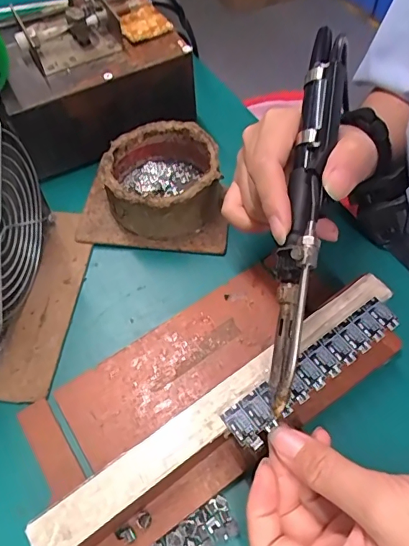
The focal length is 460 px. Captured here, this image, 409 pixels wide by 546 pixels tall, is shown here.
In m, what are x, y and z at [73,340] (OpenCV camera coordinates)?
(-0.084, 0.043, 0.295)

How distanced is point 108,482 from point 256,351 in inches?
4.48

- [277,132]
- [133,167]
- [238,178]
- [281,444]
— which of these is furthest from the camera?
[133,167]

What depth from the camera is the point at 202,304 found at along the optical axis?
0.986 ft

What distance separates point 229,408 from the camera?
230 millimetres

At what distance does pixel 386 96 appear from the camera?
0.38 meters

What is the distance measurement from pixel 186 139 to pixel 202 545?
0.884 feet

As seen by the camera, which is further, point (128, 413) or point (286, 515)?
point (128, 413)

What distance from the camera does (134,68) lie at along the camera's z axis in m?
0.34

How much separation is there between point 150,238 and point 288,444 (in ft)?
0.57

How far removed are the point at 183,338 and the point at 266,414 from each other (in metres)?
0.08

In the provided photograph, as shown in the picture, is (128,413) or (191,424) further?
(128,413)

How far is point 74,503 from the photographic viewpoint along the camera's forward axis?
21.0 centimetres

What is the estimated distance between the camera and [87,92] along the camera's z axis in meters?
0.33

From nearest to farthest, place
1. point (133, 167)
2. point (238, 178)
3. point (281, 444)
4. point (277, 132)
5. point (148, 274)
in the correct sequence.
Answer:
point (281, 444)
point (277, 132)
point (238, 178)
point (148, 274)
point (133, 167)

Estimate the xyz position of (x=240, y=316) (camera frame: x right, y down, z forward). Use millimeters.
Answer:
(23, 28, 295)

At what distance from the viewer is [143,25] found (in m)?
0.36

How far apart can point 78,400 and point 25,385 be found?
0.04 metres

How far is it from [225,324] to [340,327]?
0.239 feet

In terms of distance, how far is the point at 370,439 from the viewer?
9.98 inches

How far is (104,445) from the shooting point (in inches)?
9.99

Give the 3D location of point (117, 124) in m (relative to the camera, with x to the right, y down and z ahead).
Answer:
(-0.067, -0.115, 0.357)

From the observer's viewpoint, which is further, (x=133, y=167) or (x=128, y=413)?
(x=133, y=167)
